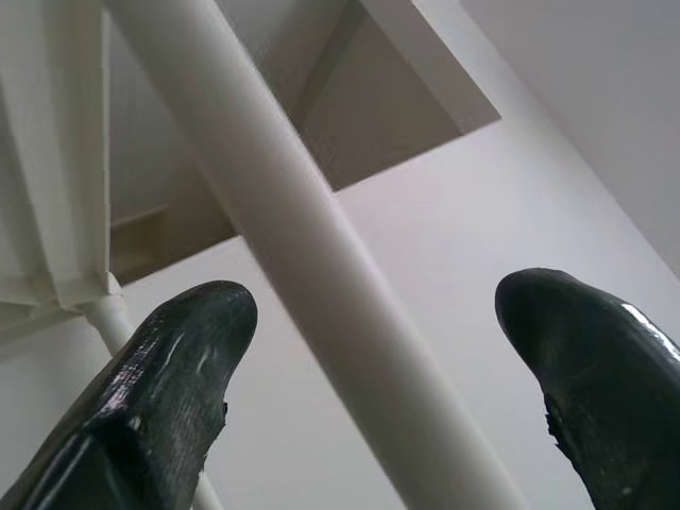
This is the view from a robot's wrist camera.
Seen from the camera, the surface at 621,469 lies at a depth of 6.4 centimeters.
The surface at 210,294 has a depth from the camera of 8.4 centimeters.
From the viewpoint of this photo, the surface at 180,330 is 6.9 centimeters away.
